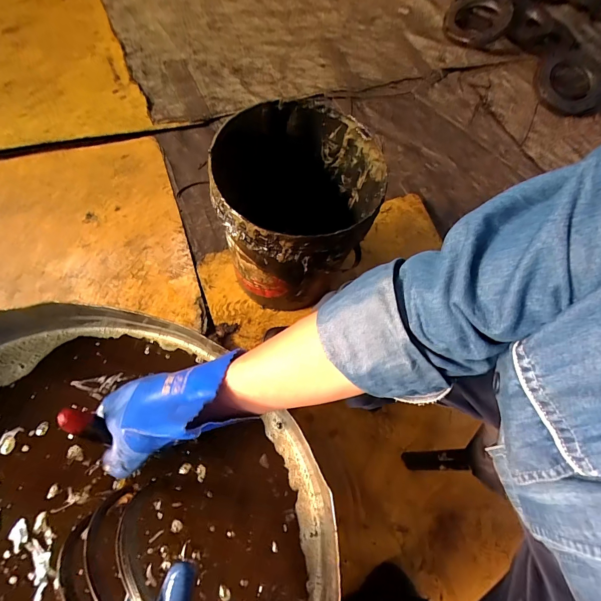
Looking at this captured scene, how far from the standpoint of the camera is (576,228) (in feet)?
0.604

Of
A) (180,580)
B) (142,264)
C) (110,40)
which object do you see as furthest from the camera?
(110,40)

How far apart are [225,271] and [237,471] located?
0.503 meters

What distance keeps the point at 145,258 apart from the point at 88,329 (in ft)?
1.348

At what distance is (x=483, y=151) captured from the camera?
1.048 metres

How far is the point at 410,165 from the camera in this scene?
95.0cm

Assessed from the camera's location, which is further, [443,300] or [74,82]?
[74,82]

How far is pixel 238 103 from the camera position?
3.293 ft

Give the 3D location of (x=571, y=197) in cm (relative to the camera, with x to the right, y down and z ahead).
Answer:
(14.5, -5.5, 18.5)

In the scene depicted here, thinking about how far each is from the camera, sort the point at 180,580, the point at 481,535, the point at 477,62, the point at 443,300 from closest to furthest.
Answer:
the point at 443,300 → the point at 180,580 → the point at 481,535 → the point at 477,62

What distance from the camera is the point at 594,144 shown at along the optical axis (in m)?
1.237

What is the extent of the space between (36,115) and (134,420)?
1.121 metres

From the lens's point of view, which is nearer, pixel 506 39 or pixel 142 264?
pixel 142 264

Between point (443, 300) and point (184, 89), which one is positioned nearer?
point (443, 300)

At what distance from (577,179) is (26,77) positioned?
144.7cm

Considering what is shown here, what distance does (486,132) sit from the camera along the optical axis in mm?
1077

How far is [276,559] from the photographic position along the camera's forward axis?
0.385 m

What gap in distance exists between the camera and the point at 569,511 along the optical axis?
22.1 cm

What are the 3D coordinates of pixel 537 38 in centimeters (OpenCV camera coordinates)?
(85.5, -94.6, 124.6)

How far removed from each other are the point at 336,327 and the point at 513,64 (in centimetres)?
138.6

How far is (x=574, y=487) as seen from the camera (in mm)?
218

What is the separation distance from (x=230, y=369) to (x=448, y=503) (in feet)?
2.096

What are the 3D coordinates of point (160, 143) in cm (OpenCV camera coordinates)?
(-39.6, -44.3, 97.5)
